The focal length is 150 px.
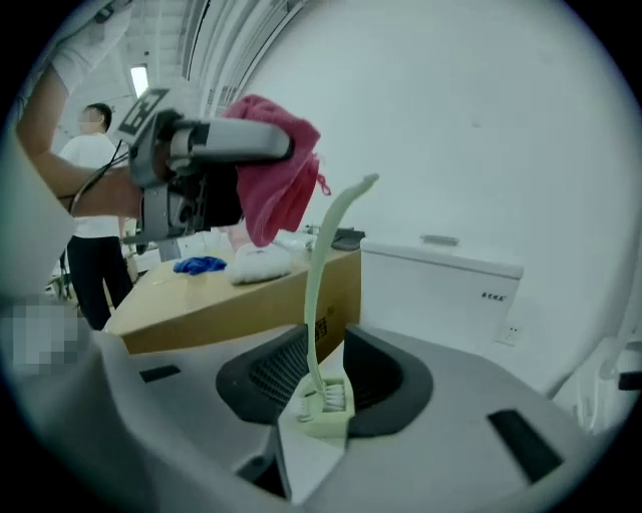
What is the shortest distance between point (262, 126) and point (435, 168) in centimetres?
52.7

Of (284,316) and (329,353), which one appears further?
(329,353)

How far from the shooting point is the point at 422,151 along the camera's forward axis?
1.275 ft

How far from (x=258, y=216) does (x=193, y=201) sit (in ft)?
0.290

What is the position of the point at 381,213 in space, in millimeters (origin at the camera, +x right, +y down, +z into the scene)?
(234, -159, 562)

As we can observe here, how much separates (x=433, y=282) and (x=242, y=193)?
35.8 cm

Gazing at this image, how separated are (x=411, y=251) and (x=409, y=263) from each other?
0.025 meters

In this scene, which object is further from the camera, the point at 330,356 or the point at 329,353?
the point at 329,353

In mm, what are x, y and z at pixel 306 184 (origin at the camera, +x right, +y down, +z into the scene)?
(-16, -70, 144)

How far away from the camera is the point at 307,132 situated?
0.354 feet

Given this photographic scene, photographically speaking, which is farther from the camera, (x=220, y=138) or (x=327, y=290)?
(x=327, y=290)

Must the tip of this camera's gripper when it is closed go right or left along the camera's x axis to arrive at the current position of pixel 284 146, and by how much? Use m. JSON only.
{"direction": "left", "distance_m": 0.024}

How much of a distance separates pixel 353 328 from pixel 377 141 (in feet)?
2.155

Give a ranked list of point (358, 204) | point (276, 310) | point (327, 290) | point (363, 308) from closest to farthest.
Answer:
point (276, 310)
point (363, 308)
point (327, 290)
point (358, 204)

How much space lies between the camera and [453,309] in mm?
245

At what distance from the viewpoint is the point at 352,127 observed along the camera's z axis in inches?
21.39

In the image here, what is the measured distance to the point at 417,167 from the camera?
0.418m

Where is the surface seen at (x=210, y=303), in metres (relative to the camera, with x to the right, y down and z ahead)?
(-0.240, 0.105, 0.272)

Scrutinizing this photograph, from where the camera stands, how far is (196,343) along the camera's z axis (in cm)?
24.3

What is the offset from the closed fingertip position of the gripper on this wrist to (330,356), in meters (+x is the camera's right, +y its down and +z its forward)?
(0.031, 0.238, 0.276)

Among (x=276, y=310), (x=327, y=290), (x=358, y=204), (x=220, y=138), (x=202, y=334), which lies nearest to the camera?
(x=220, y=138)

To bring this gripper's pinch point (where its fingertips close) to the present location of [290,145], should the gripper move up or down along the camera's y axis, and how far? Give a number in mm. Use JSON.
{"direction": "up", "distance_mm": 144}

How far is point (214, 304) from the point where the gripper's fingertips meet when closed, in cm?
28.0

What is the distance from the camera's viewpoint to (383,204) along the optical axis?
545 mm

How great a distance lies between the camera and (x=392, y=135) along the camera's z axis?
441 millimetres

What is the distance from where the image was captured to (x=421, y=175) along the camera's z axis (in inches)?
16.42

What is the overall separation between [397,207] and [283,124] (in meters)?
0.515
